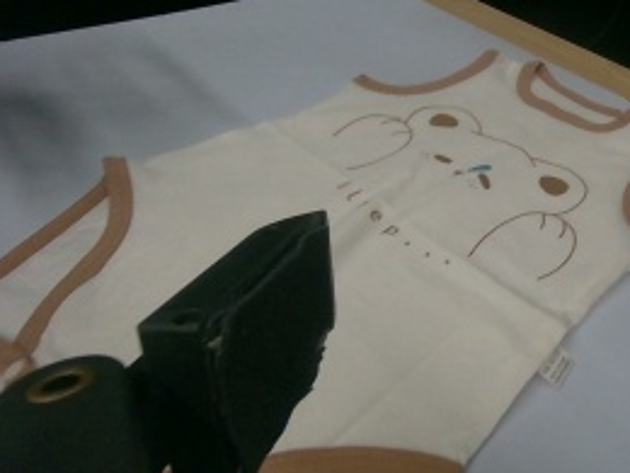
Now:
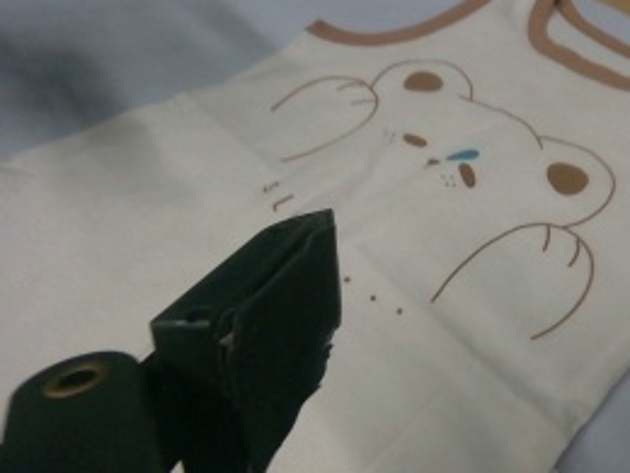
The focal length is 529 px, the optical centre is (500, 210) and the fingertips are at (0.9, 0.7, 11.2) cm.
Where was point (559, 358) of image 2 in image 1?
[557, 289]
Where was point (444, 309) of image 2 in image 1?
[478, 261]
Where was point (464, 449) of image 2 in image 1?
[500, 336]
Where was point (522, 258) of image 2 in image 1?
[527, 232]
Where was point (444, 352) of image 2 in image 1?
[480, 285]
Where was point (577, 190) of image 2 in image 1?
[561, 192]
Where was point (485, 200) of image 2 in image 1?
[498, 197]
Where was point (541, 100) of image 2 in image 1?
[531, 135]
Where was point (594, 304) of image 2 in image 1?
[578, 259]
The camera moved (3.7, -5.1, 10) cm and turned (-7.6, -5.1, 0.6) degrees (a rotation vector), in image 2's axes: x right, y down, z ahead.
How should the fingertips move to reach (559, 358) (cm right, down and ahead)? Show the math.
In image 1: (557, 289)
Lens distortion: small
With the camera's turn undone = (557, 289) rotated by (7.6, 5.1, -0.6) degrees = (605, 218)
Parallax in y = 218 − 358 = -140 px
Pixels from centre = 218 − 210 = 8 px
Depth = (focal length × move down − pixels from centre × move ahead) / parallax = (529 × (-5.1) − 8 × 10) / (-140) = (-2697.9 − 80) / (-140) = -2777.9 / (-140) = 19.8 cm
Right of the camera = (x − centre x) × depth / focal length = (559 − 500) × 19.8 / 529 = 2.2 cm
Down from the camera = (y − centre y) × depth / focal length = (358 − 210) × 19.8 / 529 = 5.5 cm
Offset = (right, down, depth) − fingertips = (2.2, 5.5, 19.8) − (0.9, 0.7, 11.2) = (1.3, 4.8, 8.6) cm
Is that point where the fingertips would close? no
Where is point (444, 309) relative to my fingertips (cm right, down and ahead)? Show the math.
In image 1: (478, 261)
Lens distortion: small
With the camera's turn undone = (478, 261) rotated by (7.6, 5.1, -0.6) degrees = (525, 191)
Parallax in y = 191 − 309 = -118 px
Pixels from centre = 191 − 210 = -19 px
Depth = (focal length × move down − pixels from centre × move ahead) / parallax = (529 × (-5.1) − (-19) × 10) / (-118) = (-2697.9 − (-190)) / (-118) = -2507.9 / (-118) = 21.3 cm
Right of the camera = (x − centre x) × depth / focal length = (444 − 500) × 21.3 / 529 = -2.3 cm
Down from the camera = (y − centre y) × depth / focal length = (309 − 210) × 21.3 / 529 = 4.0 cm
Offset = (right, down, depth) − fingertips = (-2.3, 4.0, 21.3) − (0.9, 0.7, 11.2) = (-3.2, 3.3, 10.1) cm
Is that point where the fingertips would close? no
